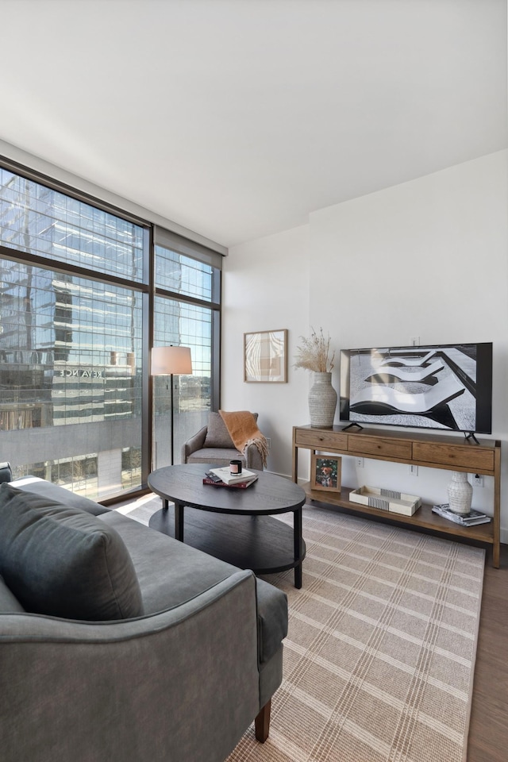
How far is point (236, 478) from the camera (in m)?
2.410
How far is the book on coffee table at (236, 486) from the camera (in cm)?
236.0
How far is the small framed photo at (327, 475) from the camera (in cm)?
326.2
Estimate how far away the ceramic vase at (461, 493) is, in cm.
262.3
